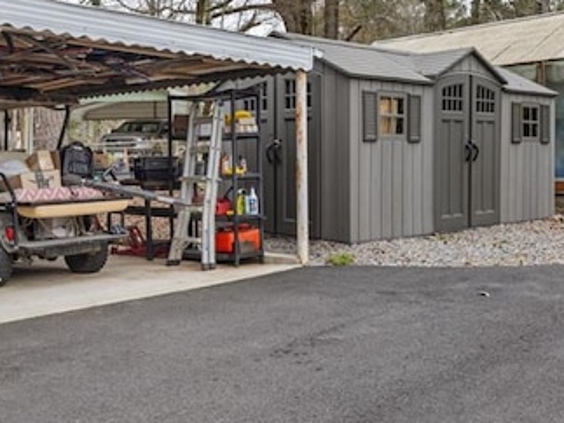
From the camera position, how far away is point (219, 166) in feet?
22.2

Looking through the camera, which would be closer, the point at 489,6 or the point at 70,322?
the point at 70,322

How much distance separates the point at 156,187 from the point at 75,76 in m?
1.56

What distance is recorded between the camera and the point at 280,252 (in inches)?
305

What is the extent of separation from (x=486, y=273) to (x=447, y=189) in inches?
106

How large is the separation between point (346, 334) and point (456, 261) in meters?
3.11

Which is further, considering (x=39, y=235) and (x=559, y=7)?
(x=559, y=7)

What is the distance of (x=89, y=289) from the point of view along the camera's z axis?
5.84 metres

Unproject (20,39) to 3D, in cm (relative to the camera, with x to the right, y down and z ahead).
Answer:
(-204, -134, 541)

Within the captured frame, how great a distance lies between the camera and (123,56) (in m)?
6.52

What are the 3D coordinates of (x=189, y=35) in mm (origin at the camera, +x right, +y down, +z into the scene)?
(-747, -1416, 5645)

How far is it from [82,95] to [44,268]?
264cm

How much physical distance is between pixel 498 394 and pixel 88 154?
460 cm

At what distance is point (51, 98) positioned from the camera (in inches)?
332

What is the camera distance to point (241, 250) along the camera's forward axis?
6.97 metres

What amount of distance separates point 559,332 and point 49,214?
383 cm

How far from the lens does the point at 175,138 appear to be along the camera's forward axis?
26.6ft

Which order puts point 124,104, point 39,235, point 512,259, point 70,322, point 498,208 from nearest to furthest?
point 70,322 → point 39,235 → point 512,259 → point 498,208 → point 124,104

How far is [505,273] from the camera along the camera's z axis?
21.3 ft

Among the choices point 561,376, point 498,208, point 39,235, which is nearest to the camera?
point 561,376

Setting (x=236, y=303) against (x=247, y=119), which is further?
(x=247, y=119)

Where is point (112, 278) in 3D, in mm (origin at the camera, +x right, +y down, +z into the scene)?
(-1510, 594, 6332)

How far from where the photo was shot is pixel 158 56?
636cm
